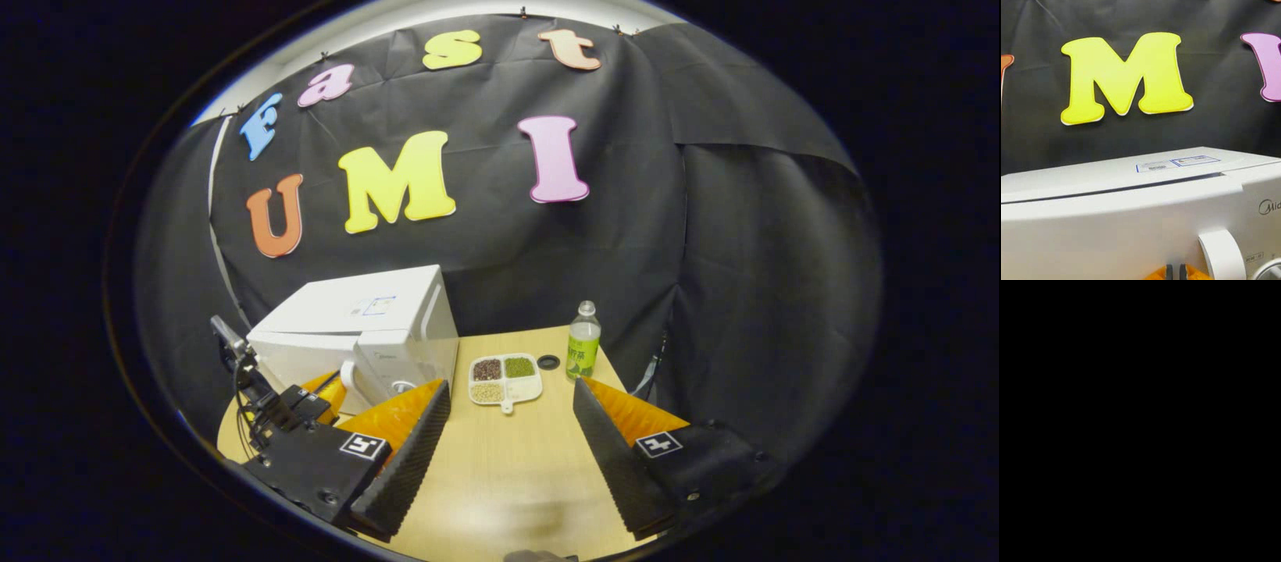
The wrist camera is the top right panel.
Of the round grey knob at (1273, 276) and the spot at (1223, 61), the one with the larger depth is the spot at (1223, 61).
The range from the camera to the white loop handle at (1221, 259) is 4 inches.
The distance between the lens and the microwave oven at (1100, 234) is 5 inches.
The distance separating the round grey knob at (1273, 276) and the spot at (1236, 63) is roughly 25 inches.
